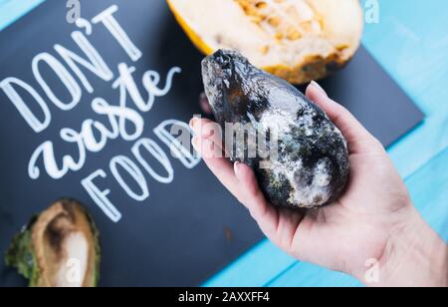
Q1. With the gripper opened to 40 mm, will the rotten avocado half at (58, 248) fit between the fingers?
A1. Nope.

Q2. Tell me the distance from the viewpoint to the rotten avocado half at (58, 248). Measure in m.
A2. 0.555

